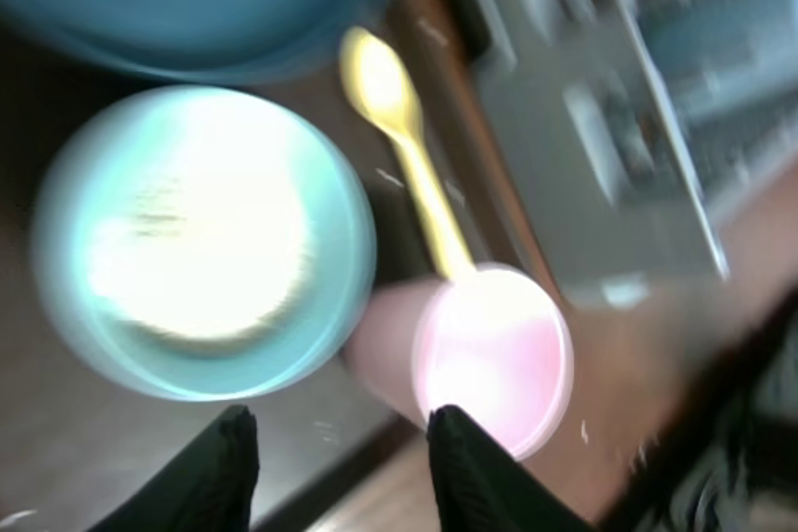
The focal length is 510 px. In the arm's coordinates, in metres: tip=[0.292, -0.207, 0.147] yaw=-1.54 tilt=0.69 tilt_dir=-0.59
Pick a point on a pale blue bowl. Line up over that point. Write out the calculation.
Pale blue bowl: pixel (129, 134)
Going straight down, the gripper lands at: (199, 355)
Gap right in the image ≈ -0.033 m
Gap up in the image ≈ 0.086 m
Image right, in the arm's axes = (cos(yaw), sin(yaw)) = (cos(-1.54), sin(-1.54)) = (0.031, -1.000)
Image up, in the arm's axes = (-sin(yaw), cos(yaw)) = (1.000, 0.031)
Move = gap right · image right + gap up · image up = -0.033 · (0.031, -1.000) + 0.086 · (1.000, 0.031) = (0.085, 0.036) m
New position = tip + move = (0.292, -0.207) + (0.085, 0.036) = (0.377, -0.171) m
Length of the move = √(0.085² + 0.036²) = 0.092 m
Lined up before moving (within 0.02 m)? 0.092 ≥ 0.02, so no
